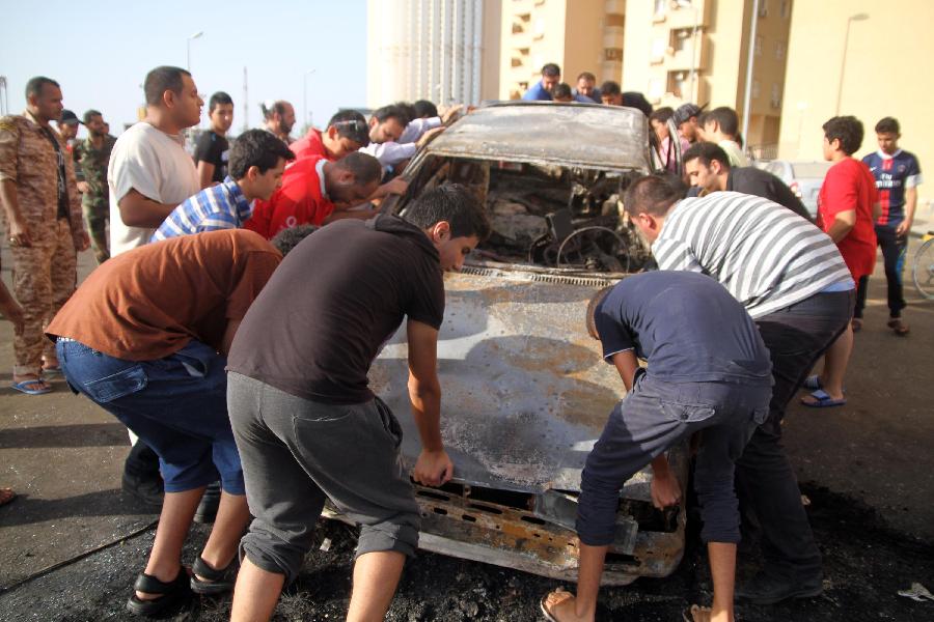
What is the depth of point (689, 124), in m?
5.832
